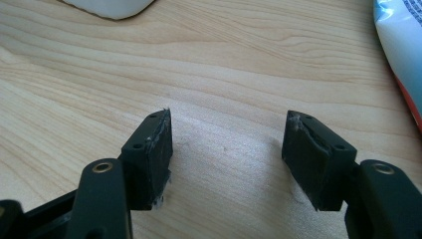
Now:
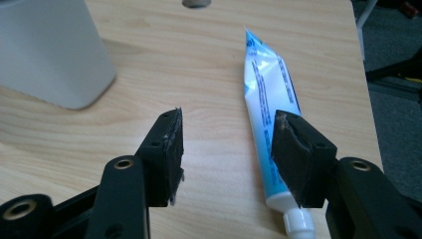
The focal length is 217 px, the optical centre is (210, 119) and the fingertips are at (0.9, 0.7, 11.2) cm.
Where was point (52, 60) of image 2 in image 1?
out of view
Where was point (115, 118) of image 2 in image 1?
[172, 36]
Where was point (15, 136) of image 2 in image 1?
[28, 46]
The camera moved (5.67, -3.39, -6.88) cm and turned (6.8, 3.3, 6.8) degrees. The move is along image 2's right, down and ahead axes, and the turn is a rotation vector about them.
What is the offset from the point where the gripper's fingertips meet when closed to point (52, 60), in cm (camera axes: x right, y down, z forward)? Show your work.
Same point in image 1: out of view, so can't triangulate
Depth by eye ≈ 17.6 cm
Right of the camera ≈ -13.0 cm
Down from the camera ≈ -4.8 cm
From the fingertips = (right, down, depth) - fingertips = (-13.0, -4.8, 17.6) - (0.9, 0.7, 11.2) = (-13.9, -5.5, 6.4) cm
Between the fingers? no
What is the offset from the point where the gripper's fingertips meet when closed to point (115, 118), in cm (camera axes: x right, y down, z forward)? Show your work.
Same point in image 1: (172, 36)
Lens distortion: small
With the camera's turn undone = (172, 36) rotated by (-6.8, -3.3, -6.8) degrees = (153, 69)
Disparity in y = 69 - 118 = -49 px
Pixels from centre = 69 - 119 = -50 px
Depth = (focal length * move down - pixels from centre * move ahead) / disparity = (217 * (-3.39) - (-50) * (-6.88)) / (-49) = (-735.63 - 344) / (-49) = -1079.63 / (-49) = 22.0 cm
Right of the camera = (x - centre x) * depth / focal length = (115 - 210) * 22.0 / 217 = -9.6 cm
Down from the camera = (y - centre y) * depth / focal length = (118 - 119) * 22.0 / 217 = -0.1 cm
From the fingertips = (right, down, depth) - fingertips = (-9.6, -0.1, 22.0) - (0.9, 0.7, 11.2) = (-10.5, -0.8, 10.8) cm
Between the fingers? no
